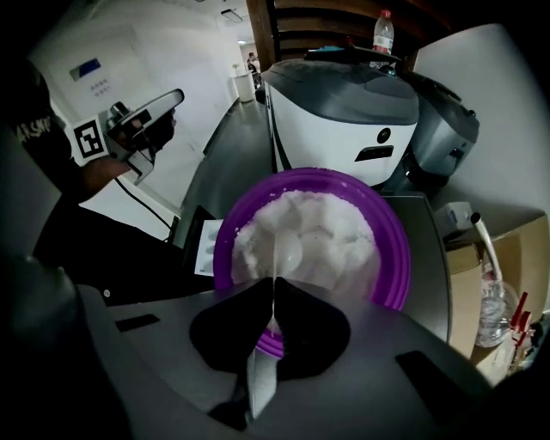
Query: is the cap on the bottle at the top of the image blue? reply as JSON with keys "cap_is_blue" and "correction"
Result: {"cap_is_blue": false, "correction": "the bottle's cap is red"}
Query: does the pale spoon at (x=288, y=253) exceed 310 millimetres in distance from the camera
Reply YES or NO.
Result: NO.
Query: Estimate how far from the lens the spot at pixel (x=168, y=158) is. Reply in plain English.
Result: Depth: 1280 millimetres.
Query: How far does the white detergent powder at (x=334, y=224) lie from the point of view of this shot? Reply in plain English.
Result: It's about 137 millimetres away.
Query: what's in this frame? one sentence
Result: A gripper with black fingertips holds a pale spoon in a purple tub of white powdery material, with a white-and-grey appliance behind it and a person on the left holding a device with a square marker.
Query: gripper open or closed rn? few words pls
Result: closed, gripping a handle
